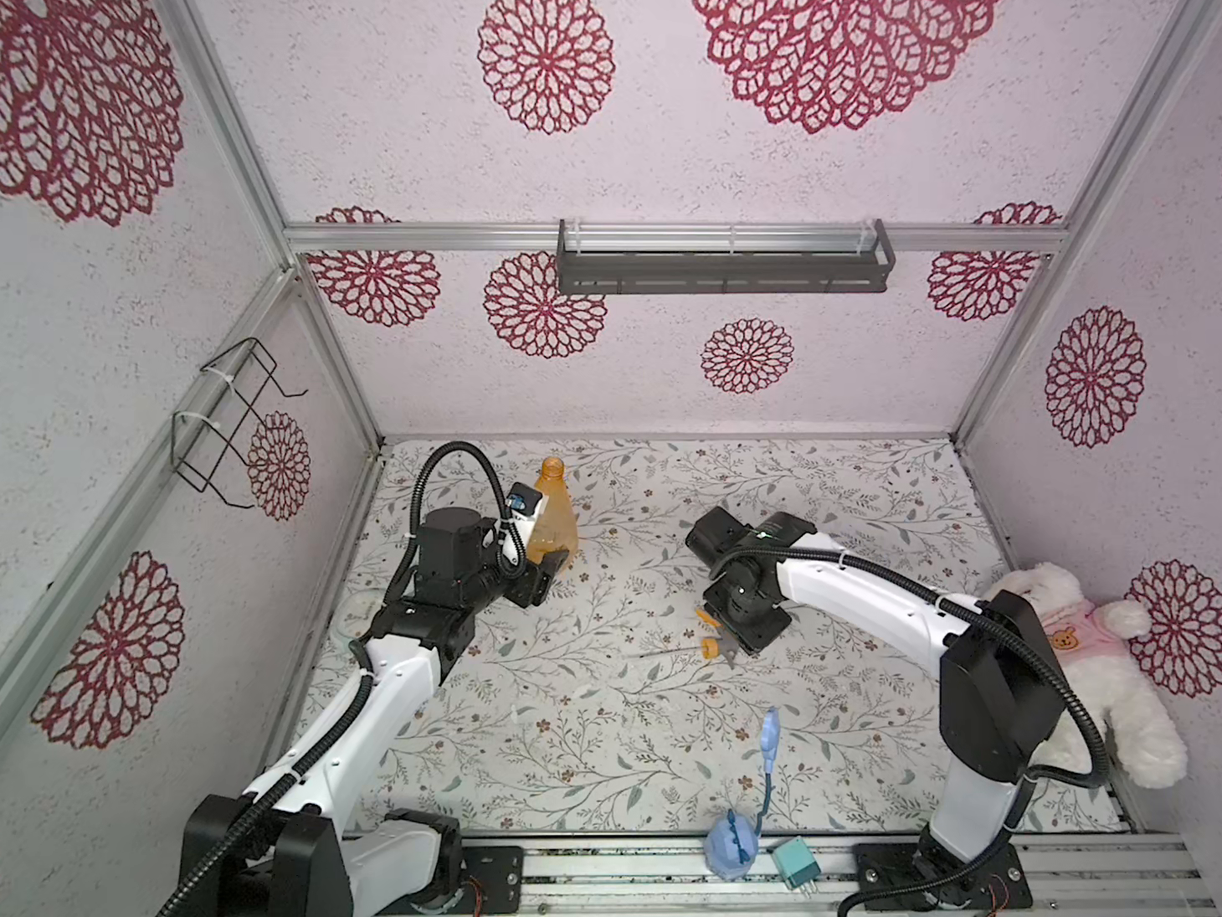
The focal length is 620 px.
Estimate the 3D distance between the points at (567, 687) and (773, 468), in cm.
56.4
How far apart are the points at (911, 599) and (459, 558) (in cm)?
42.9
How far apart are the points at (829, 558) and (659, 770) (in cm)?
43.4
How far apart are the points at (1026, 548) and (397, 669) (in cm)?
105.9
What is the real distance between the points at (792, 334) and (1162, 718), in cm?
76.1
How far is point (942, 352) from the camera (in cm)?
113.5
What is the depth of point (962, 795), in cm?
58.8
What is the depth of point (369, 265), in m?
1.00
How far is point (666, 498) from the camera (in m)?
1.15
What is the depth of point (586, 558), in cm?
106.5
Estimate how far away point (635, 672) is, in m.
0.93
